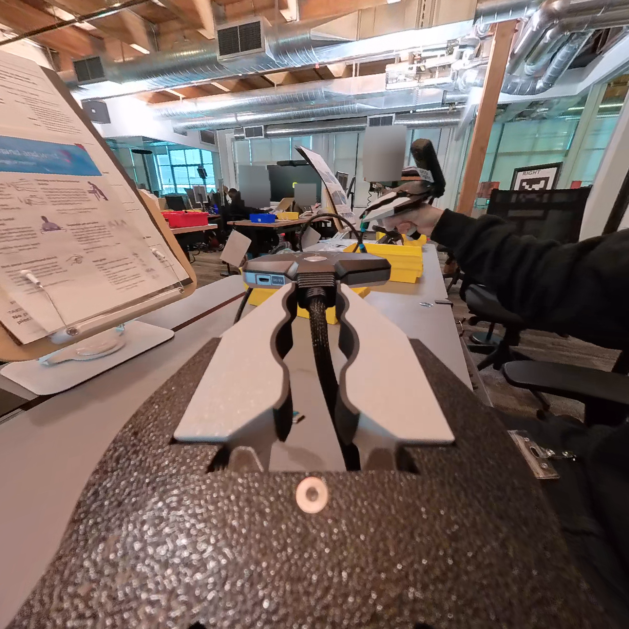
pixel (525, 346) depth estimate (inches) ... 79
pixel (601, 514) depth estimate (inches) ... 11
pixel (47, 34) depth estimate (inches) ... 154
pixel (176, 391) depth estimate (inches) ... 3
